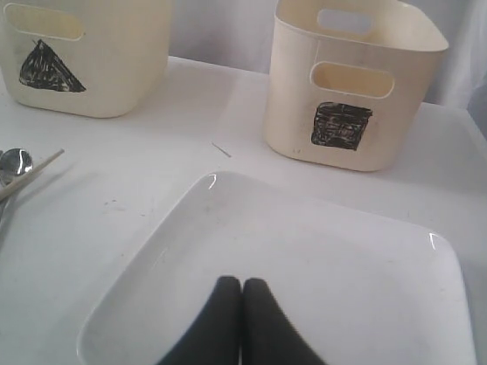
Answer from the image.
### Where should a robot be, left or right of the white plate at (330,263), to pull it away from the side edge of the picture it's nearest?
Left.

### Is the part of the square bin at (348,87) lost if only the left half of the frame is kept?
Yes.

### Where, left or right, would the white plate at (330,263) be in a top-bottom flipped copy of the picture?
Right.

